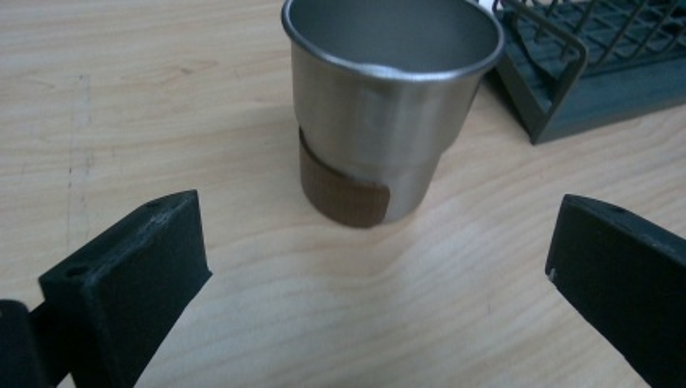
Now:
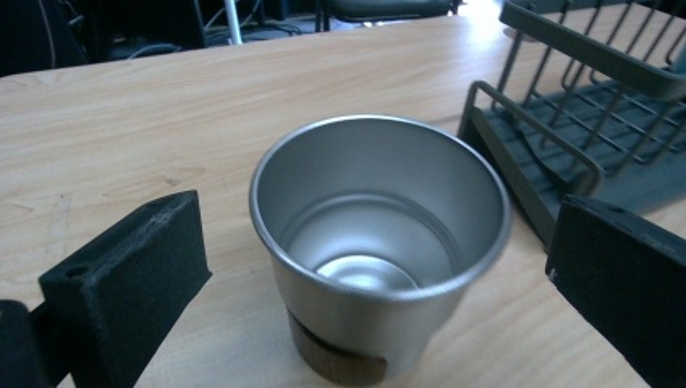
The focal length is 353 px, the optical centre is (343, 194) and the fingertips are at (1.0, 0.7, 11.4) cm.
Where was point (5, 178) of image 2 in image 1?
[22, 59]
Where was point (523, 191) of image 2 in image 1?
[516, 89]
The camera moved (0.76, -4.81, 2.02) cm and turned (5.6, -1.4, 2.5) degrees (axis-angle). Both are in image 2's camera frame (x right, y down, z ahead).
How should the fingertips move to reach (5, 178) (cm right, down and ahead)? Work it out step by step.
Same point in image 1: (22, 59)
Lens distortion: small
With the camera's turn undone = (22, 59) rotated by (-5.6, 1.4, -2.5) degrees = (42, 113)
Disparity in y = 113 − 178 = -65 px
Pixels from centre = 113 − 194 = -81 px
Depth = (focal length × move down − pixels from centre × move ahead) ÷ disparity = (353 × (-4.81) − (-81) × 2.02) ÷ (-65) = (-1697.93 − (-163.62)) ÷ (-65) = -1534.31 ÷ (-65) = 23.6 cm
Right of the camera ≈ -22.8 cm
Down from the camera ≈ -1.1 cm
From the fingertips = (right, down, depth) − fingertips = (-22.8, -1.1, 23.6) − (1.0, 0.7, 11.4) = (-23.8, -1.8, 12.2) cm
Is that point where the fingertips would close? no
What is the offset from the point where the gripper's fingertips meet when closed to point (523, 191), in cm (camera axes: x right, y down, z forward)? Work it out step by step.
Same point in image 1: (516, 89)
Lens distortion: small
With the camera's turn undone = (516, 89) rotated by (-5.6, 1.4, -2.5) degrees = (518, 117)
Disparity in y = 117 − 191 = -74 px
Pixels from centre = 117 − 194 = -77 px
Depth = (focal length × move down − pixels from centre × move ahead) ÷ disparity = (353 × (-4.81) − (-77) × 2.02) ÷ (-74) = (-1697.93 − (-155.54)) ÷ (-74) = -1542.39 ÷ (-74) = 20.8 cm
Right of the camera = (x − centre x) × depth ÷ focal length = (523 − 343) × 20.8 ÷ 353 = 10.6 cm
Down from the camera = (y − centre y) × depth ÷ focal length = (191 − 194) × 20.8 ÷ 353 = -0.2 cm
From the fingertips = (right, down, depth) − fingertips = (10.6, -0.2, 20.8) − (1.0, 0.7, 11.4) = (9.6, -0.9, 9.4) cm
Is that point where the fingertips would close? no
